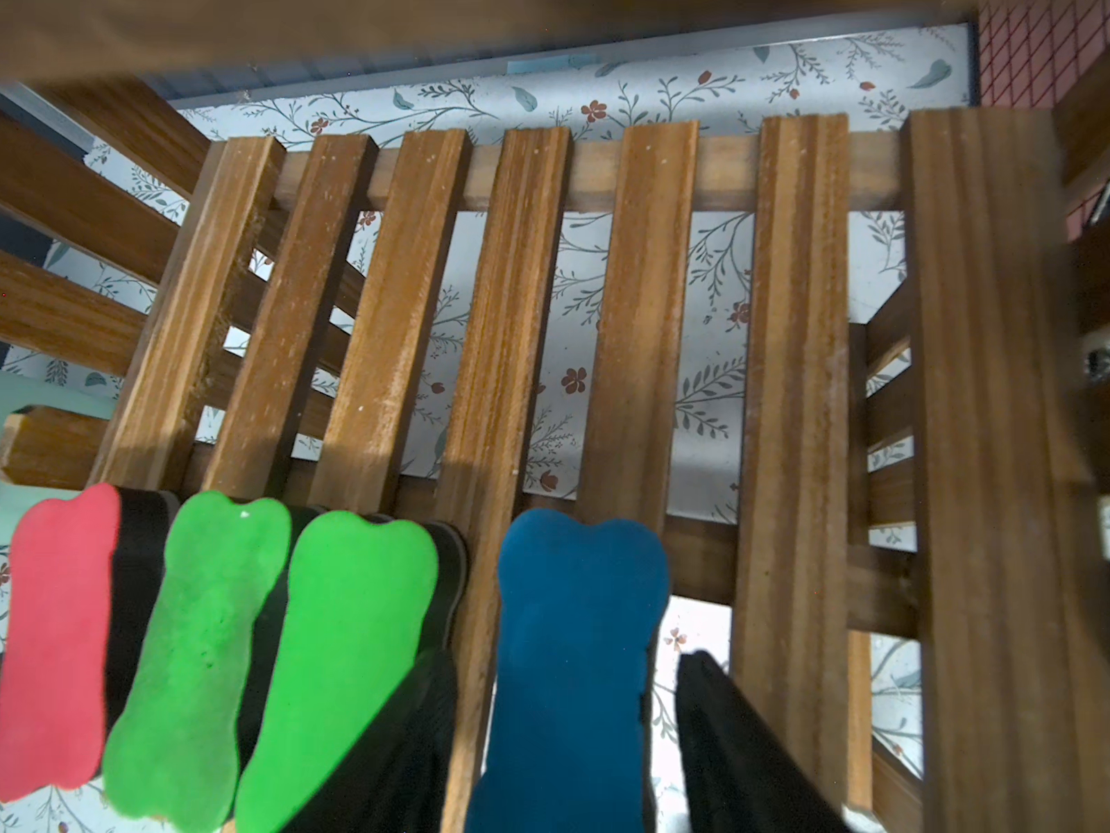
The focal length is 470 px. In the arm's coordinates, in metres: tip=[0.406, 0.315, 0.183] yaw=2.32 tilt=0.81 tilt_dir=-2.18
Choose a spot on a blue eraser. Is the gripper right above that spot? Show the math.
Blue eraser: pixel (578, 613)
Spot straight below the gripper: (572, 674)
Offset right in the picture ≈ 0.004 m
Offset up in the picture ≈ 0.011 m
Picture right, in the arm's axes = (cos(yaw), sin(yaw)) = (cos(2.32), sin(2.32)) = (-0.681, 0.732)
Picture up, in the arm's axes = (-sin(yaw), cos(yaw)) = (-0.732, -0.681)
Move = offset right * picture right + offset up * picture up = 0.004 * (-0.681, 0.732) + 0.011 * (-0.732, -0.681) = (-0.011, -0.005) m
Goal = tip + move = (0.406, 0.315) + (-0.011, -0.005) = (0.395, 0.310) m
Length of the move = sqrt((-0.011)^2 + (-0.005)^2) = 0.012 m
Lined up (within 0.02 m)? 0.012 < 0.02, so yes
